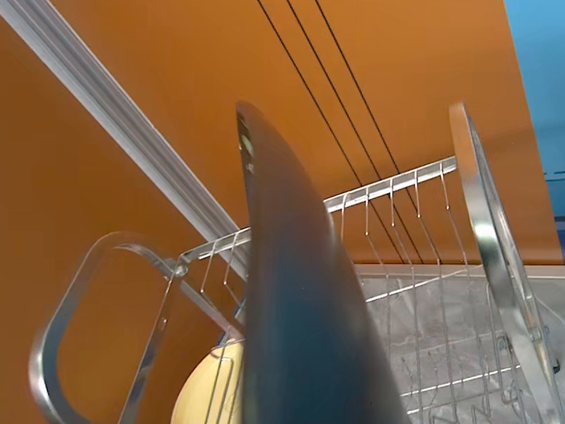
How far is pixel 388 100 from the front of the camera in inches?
23.70

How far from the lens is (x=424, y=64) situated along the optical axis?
1.773 feet

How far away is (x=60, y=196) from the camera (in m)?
0.812

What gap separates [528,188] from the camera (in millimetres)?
590

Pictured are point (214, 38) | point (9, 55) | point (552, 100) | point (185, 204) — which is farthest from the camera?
point (185, 204)

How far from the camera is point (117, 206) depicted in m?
0.874

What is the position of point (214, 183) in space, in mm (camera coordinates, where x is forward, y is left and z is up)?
(919, 105, 48)

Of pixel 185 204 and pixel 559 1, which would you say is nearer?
pixel 559 1

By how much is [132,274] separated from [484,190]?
0.728m

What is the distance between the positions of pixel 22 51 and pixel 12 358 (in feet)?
1.275

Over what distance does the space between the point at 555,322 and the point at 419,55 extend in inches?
14.58

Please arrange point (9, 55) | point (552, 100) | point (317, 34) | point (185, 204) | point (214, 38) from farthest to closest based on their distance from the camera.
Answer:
point (185, 204) → point (9, 55) → point (214, 38) → point (317, 34) → point (552, 100)

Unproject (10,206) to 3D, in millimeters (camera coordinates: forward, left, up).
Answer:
(766, 342, 6)

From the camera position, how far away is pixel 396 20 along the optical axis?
520mm

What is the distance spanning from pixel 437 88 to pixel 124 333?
617 millimetres

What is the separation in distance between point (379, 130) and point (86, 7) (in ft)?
1.373

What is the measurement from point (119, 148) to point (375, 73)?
46.9cm

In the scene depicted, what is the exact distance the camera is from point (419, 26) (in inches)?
20.14

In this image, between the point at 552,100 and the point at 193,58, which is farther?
the point at 193,58

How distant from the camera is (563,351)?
552 millimetres

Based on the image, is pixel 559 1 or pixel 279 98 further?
pixel 279 98

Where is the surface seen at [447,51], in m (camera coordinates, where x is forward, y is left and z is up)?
(0.514, -0.183, 0.167)

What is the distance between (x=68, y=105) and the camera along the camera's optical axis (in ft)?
2.705
